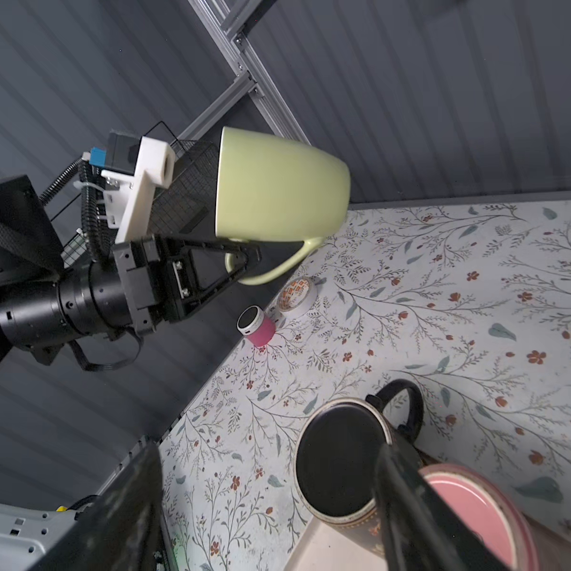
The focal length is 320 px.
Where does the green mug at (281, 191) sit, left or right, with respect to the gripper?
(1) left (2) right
2
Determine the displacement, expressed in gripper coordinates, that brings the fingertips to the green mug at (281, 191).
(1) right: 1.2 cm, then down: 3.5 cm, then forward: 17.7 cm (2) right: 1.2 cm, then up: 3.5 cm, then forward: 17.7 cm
2
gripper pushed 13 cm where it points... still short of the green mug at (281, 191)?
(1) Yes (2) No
1
